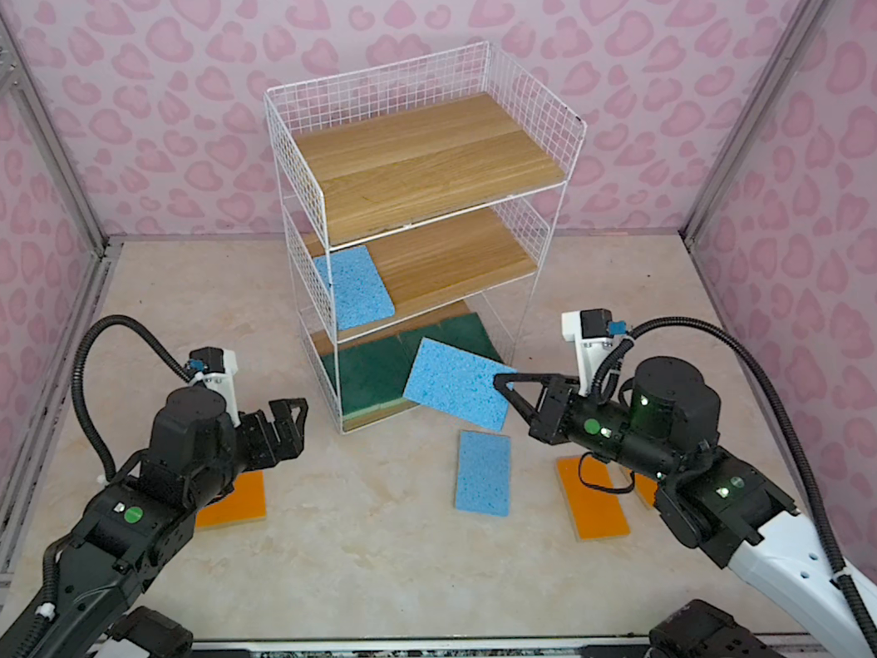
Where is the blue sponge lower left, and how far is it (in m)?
(360, 293), 0.804 m
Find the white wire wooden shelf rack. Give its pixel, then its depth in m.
(411, 191), 0.700 m
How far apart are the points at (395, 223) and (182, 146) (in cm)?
58.8
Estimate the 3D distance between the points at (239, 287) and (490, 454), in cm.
54.2
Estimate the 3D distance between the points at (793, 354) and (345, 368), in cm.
72.3
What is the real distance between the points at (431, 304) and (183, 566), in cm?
48.6
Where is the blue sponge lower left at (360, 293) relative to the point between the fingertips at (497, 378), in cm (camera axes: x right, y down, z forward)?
-16.0, -9.8, 8.0
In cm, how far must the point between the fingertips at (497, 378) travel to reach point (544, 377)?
6.6
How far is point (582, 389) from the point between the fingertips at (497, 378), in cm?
10.9
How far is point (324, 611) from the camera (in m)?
0.805
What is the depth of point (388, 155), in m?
0.741
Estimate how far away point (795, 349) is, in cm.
100.3
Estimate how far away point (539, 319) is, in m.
1.111
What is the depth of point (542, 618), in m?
0.803
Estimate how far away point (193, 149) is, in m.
1.111
